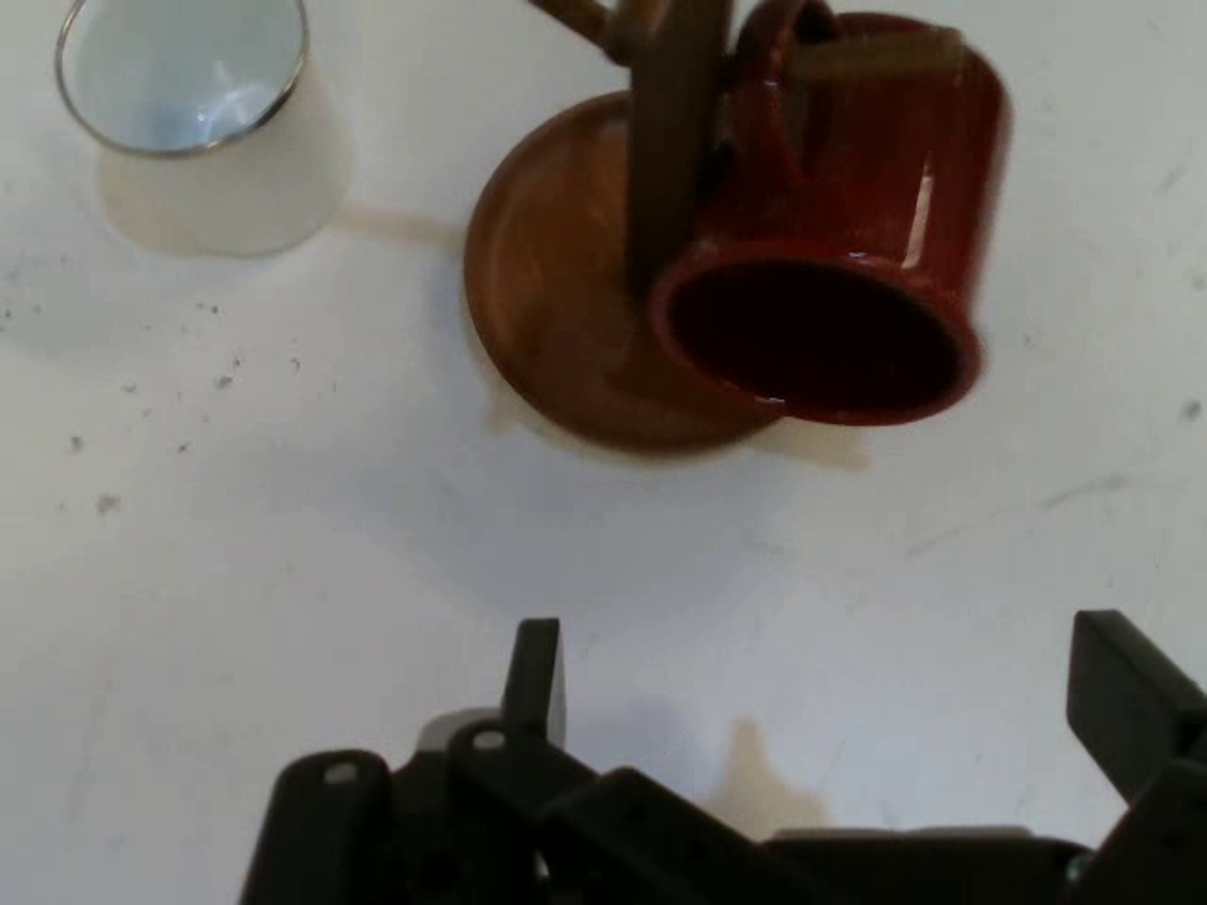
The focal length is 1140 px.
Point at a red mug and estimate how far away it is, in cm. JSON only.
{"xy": [819, 293], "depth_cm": 39.1}
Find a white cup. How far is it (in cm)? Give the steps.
Location: (202, 89)
Edges: (85, 128), (346, 128)
Size in the image = 346 - 85 = 261 px
Actual size: about 9.7 cm
Distance from the camera = focal length * actual size / size in the image = 1140 * 9.7 / 261 = 42.4 cm
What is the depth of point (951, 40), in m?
0.27
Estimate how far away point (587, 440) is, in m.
0.42
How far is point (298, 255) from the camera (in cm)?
45.9
